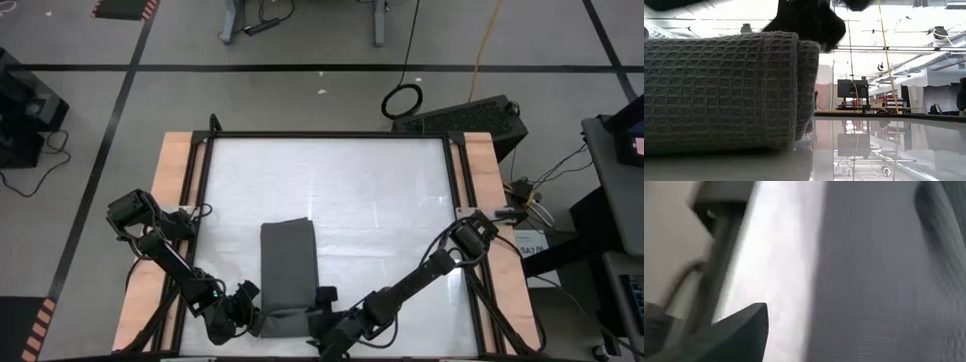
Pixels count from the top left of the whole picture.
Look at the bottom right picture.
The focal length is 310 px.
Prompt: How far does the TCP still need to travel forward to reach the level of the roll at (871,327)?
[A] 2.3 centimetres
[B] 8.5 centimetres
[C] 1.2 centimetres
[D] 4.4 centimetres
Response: D

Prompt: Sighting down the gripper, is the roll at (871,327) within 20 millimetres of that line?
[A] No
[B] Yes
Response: A

